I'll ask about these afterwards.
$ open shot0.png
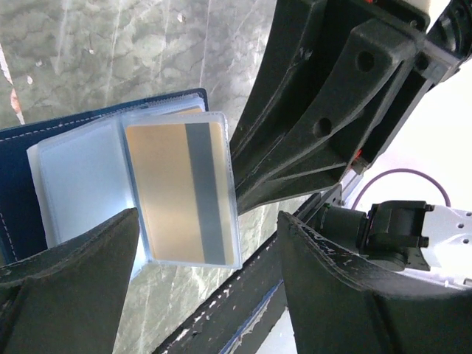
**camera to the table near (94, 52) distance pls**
6.4 inches

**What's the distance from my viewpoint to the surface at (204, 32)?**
9.2 inches

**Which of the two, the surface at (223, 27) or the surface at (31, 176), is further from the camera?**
the surface at (223, 27)

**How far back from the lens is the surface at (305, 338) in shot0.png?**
3.9 inches

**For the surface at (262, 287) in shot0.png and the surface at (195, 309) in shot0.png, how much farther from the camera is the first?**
3.8 inches

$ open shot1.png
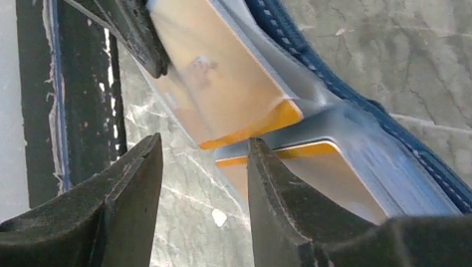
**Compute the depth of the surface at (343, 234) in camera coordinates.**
2.9 inches

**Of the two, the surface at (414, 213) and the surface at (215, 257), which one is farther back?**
the surface at (215, 257)

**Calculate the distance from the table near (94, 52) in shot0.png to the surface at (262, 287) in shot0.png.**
11.6 inches

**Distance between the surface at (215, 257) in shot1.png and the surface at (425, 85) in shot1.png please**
6.0 inches

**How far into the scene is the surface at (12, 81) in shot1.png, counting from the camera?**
15.0 inches

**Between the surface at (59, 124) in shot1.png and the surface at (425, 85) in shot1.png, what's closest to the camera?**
the surface at (425, 85) in shot1.png

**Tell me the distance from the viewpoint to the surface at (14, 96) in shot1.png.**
14.9 inches

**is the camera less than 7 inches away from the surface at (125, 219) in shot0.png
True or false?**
true

